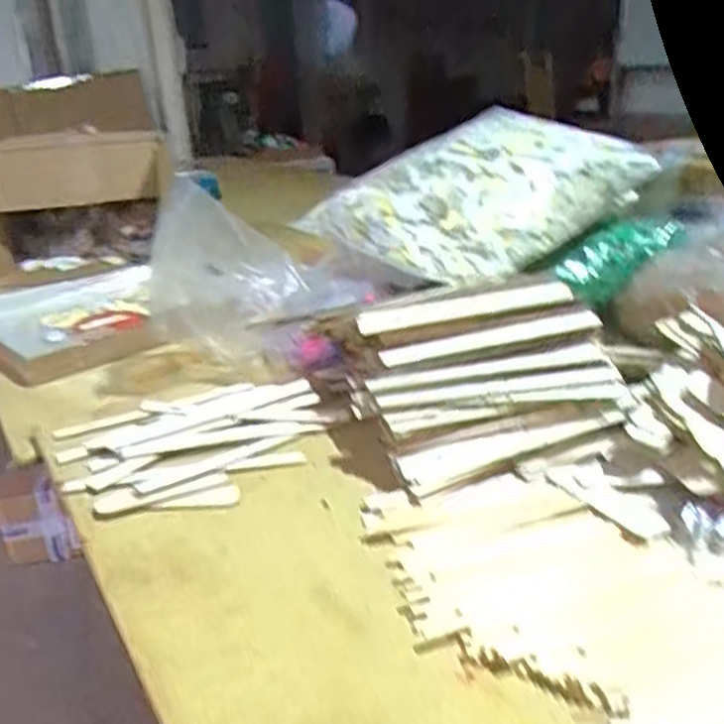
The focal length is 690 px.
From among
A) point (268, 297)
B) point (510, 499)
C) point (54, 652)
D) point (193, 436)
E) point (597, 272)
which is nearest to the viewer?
point (510, 499)

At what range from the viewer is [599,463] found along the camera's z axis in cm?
54.3

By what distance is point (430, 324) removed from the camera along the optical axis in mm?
603

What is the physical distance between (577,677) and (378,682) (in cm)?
10.8

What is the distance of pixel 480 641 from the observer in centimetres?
39.9

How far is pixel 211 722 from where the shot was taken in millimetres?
363

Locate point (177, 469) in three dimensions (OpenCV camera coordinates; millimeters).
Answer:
(-156, 91, 585)

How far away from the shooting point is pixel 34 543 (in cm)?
152.0

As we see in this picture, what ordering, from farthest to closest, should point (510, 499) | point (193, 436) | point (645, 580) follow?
point (193, 436) → point (510, 499) → point (645, 580)

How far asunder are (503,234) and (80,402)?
48.0cm

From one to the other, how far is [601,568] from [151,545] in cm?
30.9

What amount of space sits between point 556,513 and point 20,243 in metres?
1.156

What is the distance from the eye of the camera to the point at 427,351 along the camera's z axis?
0.582 metres

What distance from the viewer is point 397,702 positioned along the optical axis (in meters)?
0.374

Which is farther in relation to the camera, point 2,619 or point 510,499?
point 2,619

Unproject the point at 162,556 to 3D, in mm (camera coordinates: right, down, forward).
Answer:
(-140, 137, 487)

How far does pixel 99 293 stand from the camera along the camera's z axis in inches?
41.23

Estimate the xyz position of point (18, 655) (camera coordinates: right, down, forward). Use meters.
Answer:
(-0.643, 0.548, 1.296)

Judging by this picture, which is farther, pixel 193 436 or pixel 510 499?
pixel 193 436

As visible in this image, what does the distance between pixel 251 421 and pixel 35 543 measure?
1.126m

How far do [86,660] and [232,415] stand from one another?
860 mm

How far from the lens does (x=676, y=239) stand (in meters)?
0.819

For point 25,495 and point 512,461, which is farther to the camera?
point 25,495
